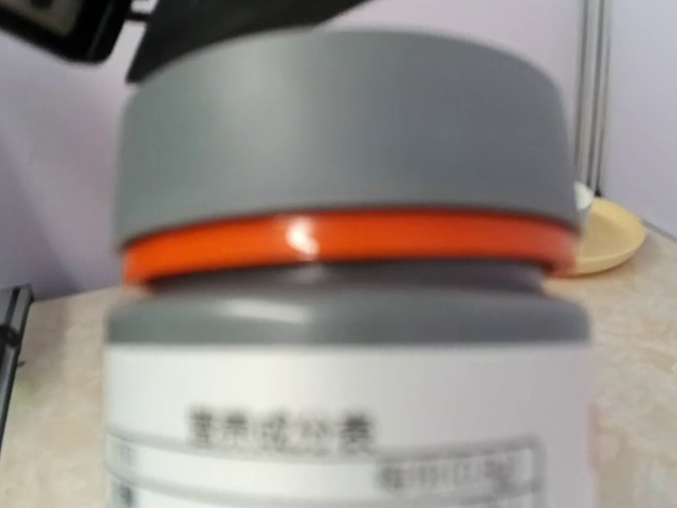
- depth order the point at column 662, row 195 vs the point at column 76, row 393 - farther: the point at column 662, row 195
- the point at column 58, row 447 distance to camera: 42.2 cm
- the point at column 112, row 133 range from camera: 63.1 cm
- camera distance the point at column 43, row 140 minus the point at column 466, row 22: -11.3 cm
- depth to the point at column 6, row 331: 54.0 cm
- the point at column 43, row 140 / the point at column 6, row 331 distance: 20.2 cm
